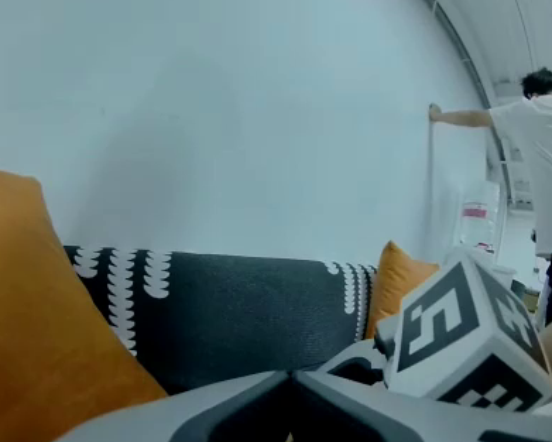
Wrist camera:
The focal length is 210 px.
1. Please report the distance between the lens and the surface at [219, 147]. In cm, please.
It's 51.4 centimeters away.
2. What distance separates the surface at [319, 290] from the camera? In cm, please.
59.1 centimeters or so.
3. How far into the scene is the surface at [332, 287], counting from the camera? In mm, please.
618 millimeters or so.
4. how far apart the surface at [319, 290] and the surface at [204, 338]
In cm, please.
roughly 34.8 centimeters
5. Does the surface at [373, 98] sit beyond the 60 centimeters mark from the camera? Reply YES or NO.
YES.
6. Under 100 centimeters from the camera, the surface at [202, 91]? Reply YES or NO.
YES.
